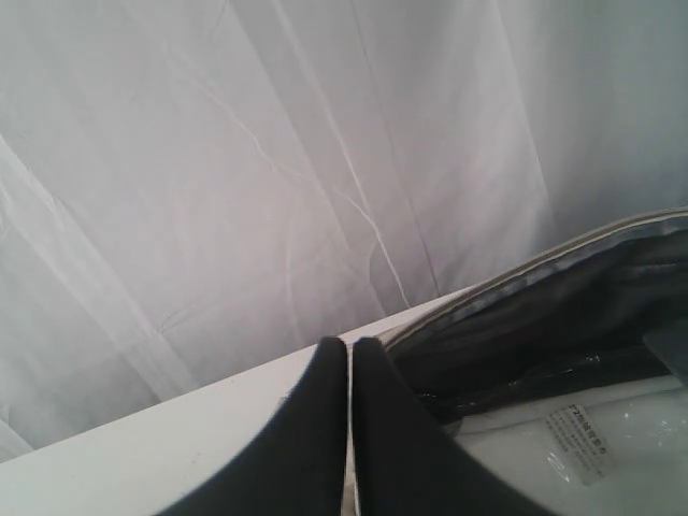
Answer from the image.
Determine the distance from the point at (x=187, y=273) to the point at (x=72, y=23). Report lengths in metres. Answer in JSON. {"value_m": 0.306}
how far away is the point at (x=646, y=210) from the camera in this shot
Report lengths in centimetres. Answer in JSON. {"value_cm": 72.1}
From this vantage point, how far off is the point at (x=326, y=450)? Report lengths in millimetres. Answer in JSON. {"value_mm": 74}
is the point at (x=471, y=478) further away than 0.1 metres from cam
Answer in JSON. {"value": false}
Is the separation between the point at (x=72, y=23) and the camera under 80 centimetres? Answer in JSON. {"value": true}
